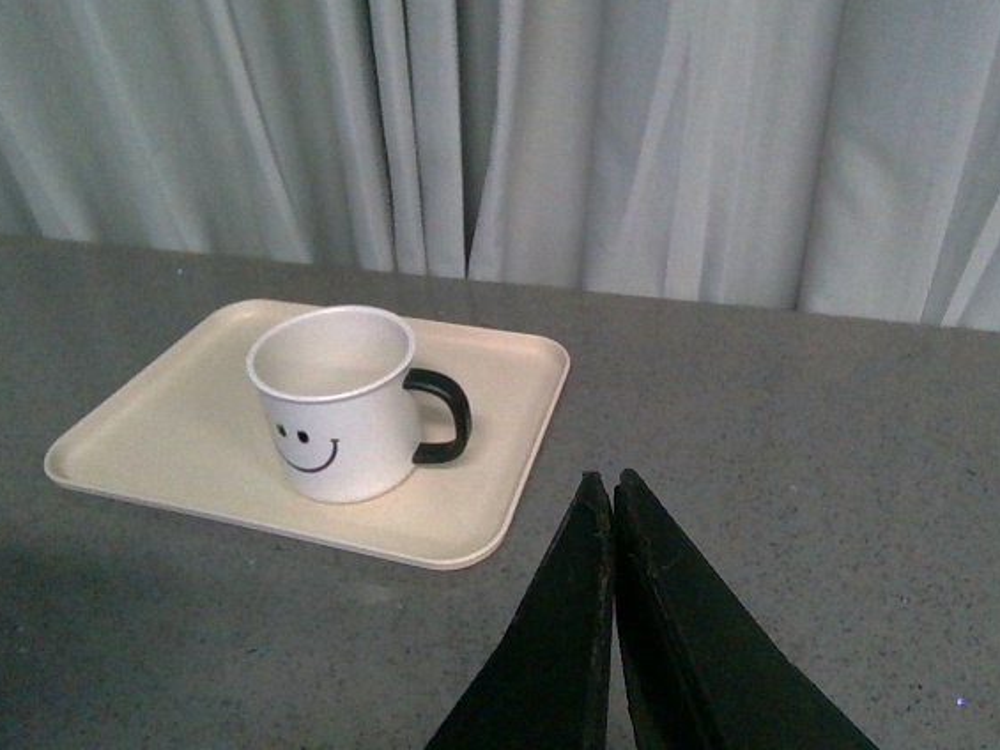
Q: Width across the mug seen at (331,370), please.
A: 0.093 m.
